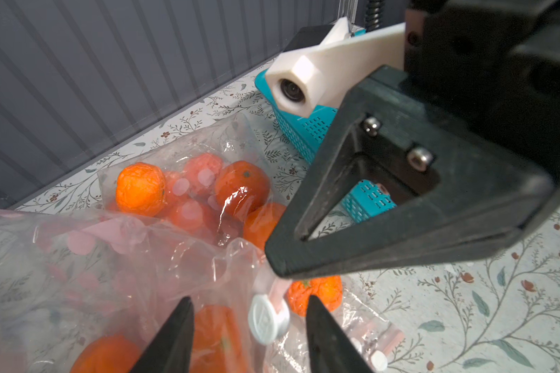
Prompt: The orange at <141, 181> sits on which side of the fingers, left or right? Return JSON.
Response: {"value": "left"}

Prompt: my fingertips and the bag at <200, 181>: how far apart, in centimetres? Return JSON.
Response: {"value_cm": 25.5}

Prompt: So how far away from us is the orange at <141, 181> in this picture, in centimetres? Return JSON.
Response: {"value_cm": 27.9}

